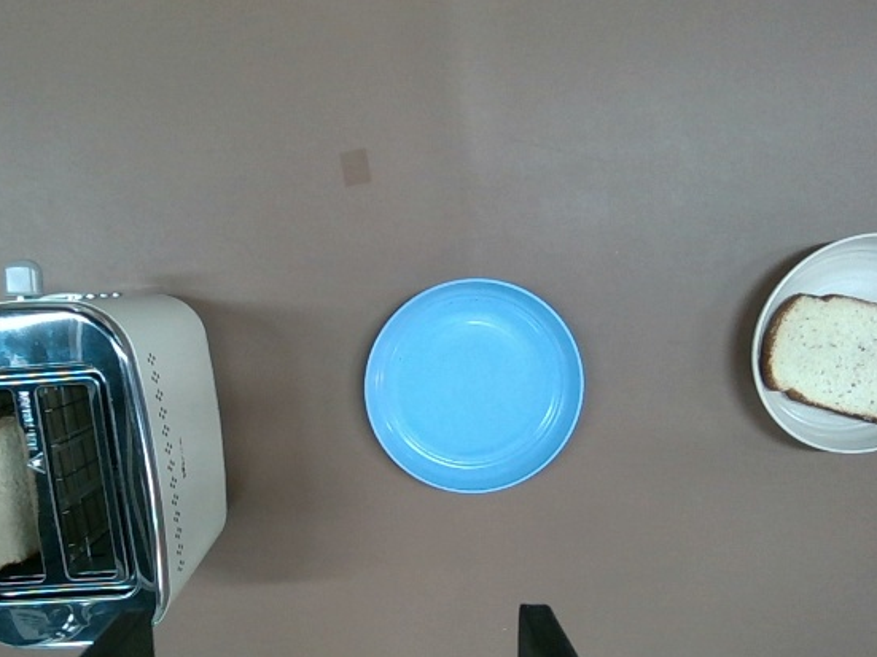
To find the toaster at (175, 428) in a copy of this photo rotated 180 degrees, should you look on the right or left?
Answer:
right
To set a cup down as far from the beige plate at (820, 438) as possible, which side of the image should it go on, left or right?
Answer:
left
